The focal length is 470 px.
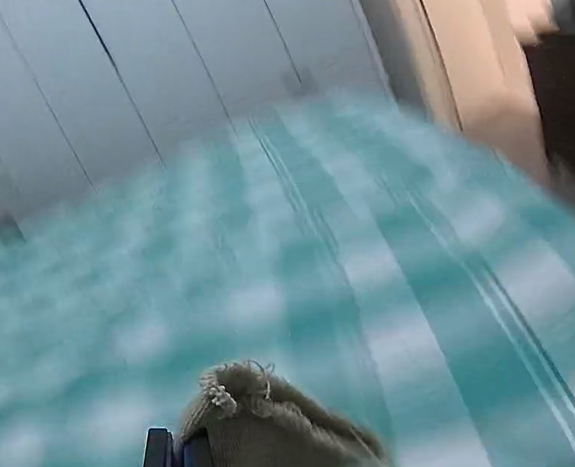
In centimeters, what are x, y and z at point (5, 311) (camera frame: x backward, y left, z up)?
(-97.3, 67.0, -17.1)

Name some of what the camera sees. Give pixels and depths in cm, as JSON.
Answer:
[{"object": "teal-and-white plaid bed", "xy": [509, 347], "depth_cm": 42.4}]

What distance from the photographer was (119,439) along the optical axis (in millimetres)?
484

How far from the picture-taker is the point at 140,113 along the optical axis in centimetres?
217.6

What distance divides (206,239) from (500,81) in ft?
8.397

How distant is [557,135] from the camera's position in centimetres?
162.5

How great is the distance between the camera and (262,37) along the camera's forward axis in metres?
2.111

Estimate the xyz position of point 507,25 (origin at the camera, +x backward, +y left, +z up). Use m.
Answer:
(-2.573, -1.461, 1.358)

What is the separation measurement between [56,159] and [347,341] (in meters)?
2.137

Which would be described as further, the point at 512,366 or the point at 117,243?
the point at 117,243

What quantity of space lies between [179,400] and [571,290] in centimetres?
46.4

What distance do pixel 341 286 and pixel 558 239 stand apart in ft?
0.960

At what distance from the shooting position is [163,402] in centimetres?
52.4

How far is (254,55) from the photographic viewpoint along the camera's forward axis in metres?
2.139

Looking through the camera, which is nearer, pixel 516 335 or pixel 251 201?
pixel 516 335

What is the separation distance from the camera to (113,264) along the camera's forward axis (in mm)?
989

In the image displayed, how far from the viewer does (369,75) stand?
7.353ft

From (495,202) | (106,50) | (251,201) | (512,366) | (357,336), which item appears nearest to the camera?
(512,366)
